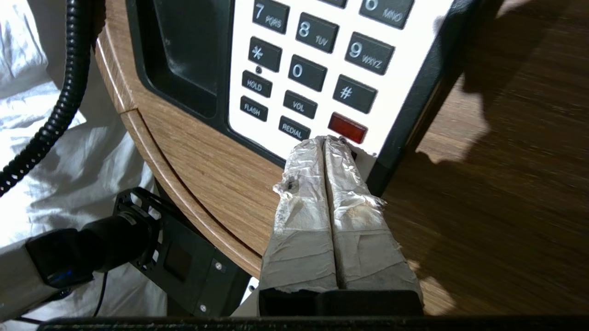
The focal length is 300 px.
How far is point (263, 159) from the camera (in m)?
0.181
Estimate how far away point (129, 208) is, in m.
0.512
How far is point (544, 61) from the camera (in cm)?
10.4
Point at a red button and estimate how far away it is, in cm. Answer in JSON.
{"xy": [348, 127], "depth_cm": 11.1}
